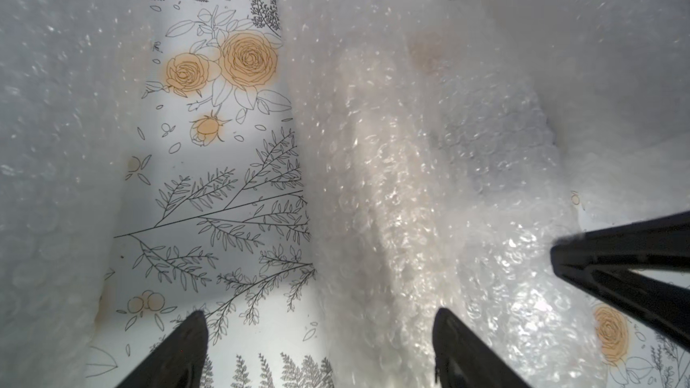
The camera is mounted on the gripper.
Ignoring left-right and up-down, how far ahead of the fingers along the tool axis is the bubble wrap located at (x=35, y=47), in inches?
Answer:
2.0 in.
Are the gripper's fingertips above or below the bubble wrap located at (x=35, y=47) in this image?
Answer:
Below.
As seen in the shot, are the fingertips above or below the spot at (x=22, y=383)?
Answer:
Above.
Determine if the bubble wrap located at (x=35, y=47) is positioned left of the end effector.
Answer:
Yes.
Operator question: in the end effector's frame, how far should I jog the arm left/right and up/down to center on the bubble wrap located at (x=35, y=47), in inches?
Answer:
4.3 in to the left; 3.1 in up.
